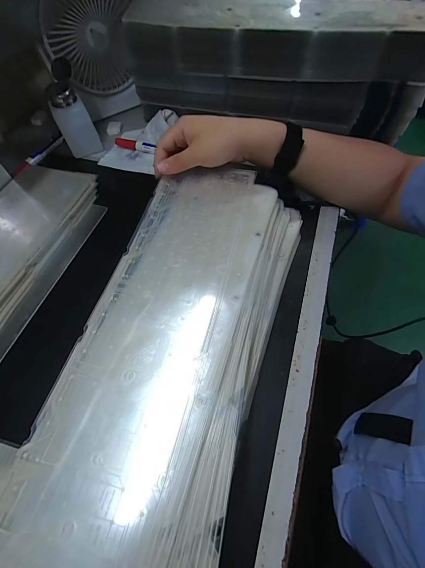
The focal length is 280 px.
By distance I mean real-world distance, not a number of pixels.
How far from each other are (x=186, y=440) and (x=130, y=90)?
1.965 feet

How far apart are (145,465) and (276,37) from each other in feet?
1.645

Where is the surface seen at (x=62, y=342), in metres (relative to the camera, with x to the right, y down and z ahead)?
(-0.244, 0.092, 0.462)

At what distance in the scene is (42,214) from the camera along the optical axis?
0.410 m

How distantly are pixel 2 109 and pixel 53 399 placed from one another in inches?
23.45

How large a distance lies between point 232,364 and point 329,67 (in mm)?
412

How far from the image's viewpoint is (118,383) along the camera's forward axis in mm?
252

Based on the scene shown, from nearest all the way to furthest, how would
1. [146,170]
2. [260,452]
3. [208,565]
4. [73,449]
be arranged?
[208,565]
[73,449]
[260,452]
[146,170]

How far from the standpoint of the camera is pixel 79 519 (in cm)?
20.9

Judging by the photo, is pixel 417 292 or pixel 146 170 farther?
pixel 417 292

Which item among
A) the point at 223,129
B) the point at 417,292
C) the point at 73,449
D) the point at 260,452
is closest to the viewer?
the point at 73,449

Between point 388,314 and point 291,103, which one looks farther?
point 388,314

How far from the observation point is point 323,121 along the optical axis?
1.369ft

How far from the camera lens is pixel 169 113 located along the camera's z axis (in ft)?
1.561

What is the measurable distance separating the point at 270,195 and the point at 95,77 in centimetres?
43.0

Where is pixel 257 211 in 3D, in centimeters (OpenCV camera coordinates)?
(5.6, -9.3, 33.8)

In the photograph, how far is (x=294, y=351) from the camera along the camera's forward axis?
1.006 feet

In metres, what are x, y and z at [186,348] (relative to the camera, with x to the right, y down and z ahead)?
(-0.024, 0.059, 0.262)

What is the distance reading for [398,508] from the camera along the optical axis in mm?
295

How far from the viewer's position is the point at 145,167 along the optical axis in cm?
46.8

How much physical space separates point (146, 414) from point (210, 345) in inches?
3.05

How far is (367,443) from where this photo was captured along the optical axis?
36.3 cm

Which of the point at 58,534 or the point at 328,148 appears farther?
the point at 328,148
